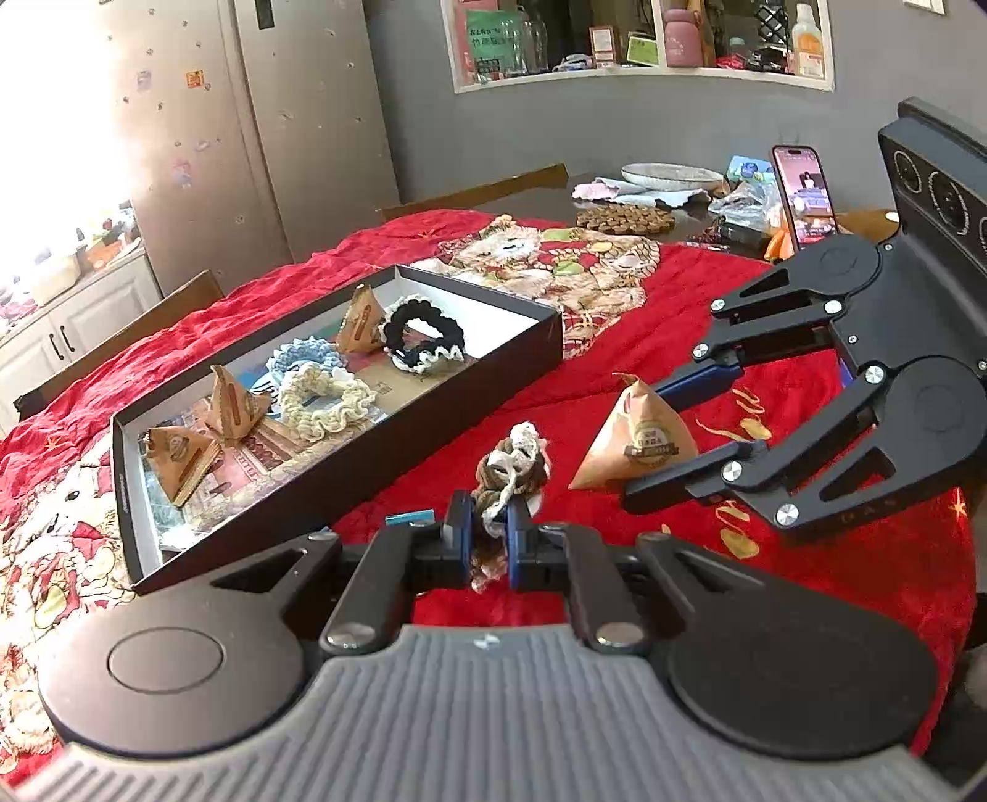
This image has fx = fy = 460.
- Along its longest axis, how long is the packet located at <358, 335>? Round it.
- Approximately 6 centimeters.
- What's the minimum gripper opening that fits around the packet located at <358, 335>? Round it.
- Approximately 3 centimeters.
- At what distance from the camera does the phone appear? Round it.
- Approximately 41 centimeters.
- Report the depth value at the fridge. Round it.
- Approximately 111 centimeters.
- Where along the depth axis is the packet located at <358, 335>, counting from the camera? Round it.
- Approximately 36 centimeters.
